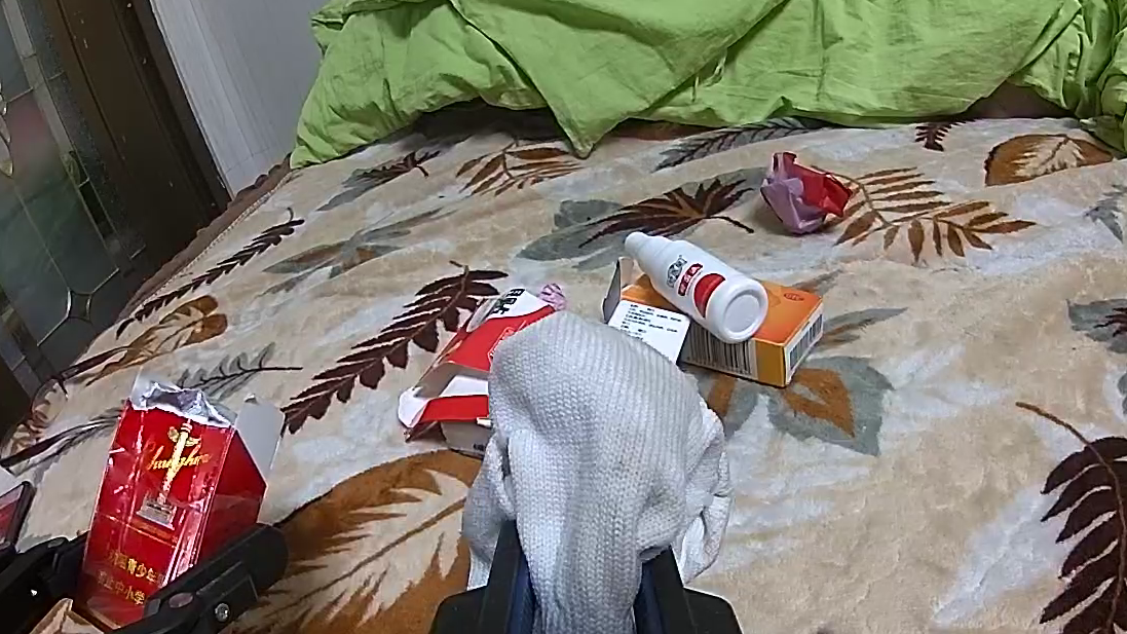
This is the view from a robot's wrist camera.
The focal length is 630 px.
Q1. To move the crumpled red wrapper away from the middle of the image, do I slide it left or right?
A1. right

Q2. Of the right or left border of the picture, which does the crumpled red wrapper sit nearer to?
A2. right

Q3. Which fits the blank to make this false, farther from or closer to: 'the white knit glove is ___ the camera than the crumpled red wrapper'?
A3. farther from

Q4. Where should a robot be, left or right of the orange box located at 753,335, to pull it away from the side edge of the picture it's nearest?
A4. left

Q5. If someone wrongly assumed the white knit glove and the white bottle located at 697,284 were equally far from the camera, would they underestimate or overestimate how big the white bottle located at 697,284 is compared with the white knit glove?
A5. underestimate

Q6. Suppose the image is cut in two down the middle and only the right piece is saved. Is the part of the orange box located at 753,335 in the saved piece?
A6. yes

